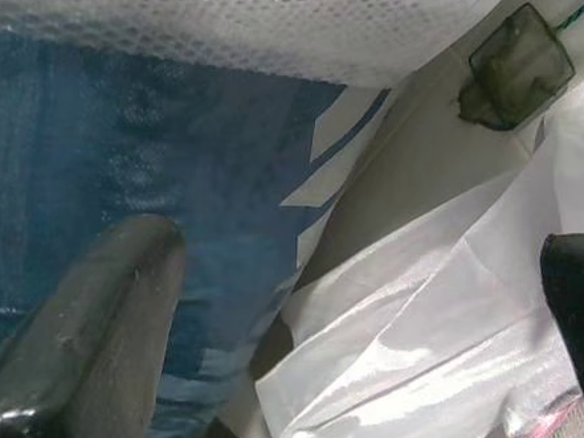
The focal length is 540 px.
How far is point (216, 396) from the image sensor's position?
0.57 meters

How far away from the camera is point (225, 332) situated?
49.3 cm

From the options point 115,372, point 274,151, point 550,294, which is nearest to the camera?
point 115,372

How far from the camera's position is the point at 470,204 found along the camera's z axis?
18.05 inches

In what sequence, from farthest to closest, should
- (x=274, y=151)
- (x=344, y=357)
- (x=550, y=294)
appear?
(x=344, y=357)
(x=274, y=151)
(x=550, y=294)

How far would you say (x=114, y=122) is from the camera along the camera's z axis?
0.988ft

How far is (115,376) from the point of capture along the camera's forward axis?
69mm

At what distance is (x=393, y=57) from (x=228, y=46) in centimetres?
11.9

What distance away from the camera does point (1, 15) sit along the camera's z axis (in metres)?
0.23

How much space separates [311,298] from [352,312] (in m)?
0.07

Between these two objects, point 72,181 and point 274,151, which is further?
point 274,151

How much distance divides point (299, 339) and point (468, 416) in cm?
21.0

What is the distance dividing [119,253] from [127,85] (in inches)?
9.13

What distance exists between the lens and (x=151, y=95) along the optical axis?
0.30m

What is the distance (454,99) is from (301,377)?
1.169ft

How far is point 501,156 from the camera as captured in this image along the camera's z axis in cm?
46.4

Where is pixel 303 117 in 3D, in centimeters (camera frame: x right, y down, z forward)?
(0.8, -6.9, 35.9)

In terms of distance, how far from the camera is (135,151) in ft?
1.06

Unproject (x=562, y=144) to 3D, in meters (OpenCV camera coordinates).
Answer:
(0.191, -0.052, 0.366)

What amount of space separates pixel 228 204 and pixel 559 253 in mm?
311

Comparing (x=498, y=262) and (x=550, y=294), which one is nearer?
(x=550, y=294)

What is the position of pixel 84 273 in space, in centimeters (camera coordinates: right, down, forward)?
(-2.8, 0.7, 7.3)

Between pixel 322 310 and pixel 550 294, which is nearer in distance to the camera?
pixel 550 294
